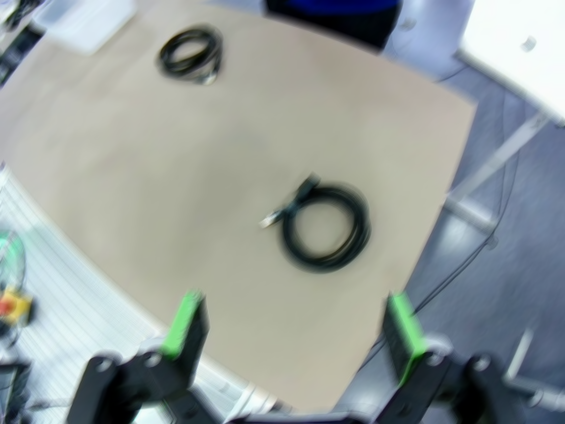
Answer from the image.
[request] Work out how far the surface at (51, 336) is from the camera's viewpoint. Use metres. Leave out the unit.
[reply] 0.589
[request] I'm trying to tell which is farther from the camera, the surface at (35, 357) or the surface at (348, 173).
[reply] surface at (35, 357)
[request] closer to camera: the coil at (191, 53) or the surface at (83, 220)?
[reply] surface at (83, 220)
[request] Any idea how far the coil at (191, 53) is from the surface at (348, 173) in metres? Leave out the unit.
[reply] 0.405
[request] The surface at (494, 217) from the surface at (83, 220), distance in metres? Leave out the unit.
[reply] 1.578
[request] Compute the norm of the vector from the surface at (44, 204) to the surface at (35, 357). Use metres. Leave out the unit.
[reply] 0.412
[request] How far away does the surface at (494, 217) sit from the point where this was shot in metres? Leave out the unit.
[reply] 1.292
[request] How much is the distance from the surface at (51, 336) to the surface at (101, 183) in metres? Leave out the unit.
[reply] 0.423
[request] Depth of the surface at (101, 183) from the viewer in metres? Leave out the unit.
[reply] 0.512
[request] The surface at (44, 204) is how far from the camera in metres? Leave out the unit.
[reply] 0.516
